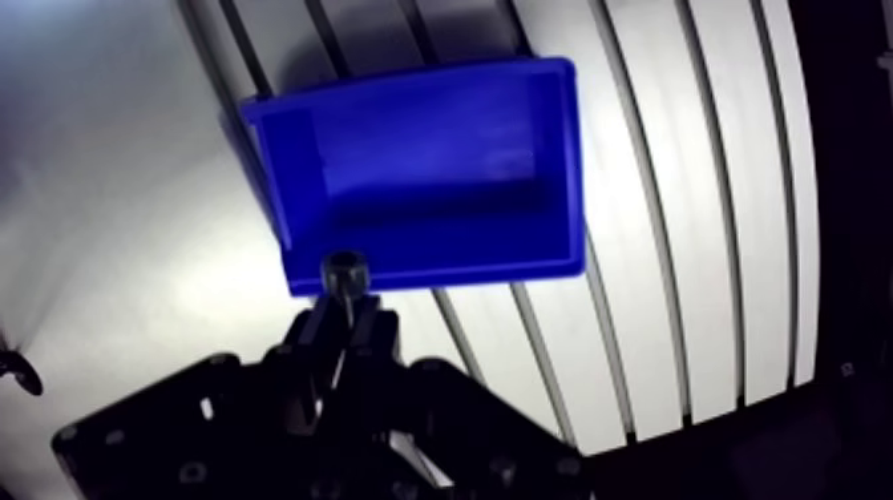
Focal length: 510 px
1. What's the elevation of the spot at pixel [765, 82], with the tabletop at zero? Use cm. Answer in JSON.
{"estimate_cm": 0}
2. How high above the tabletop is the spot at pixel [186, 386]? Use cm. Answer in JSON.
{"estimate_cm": 20}
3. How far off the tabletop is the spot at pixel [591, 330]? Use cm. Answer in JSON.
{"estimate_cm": 0}
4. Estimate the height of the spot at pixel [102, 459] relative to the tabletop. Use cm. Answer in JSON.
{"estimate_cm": 23}
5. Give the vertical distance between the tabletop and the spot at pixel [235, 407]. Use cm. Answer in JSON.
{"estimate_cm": 21}
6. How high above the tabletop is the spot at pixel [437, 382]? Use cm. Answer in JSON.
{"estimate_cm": 19}
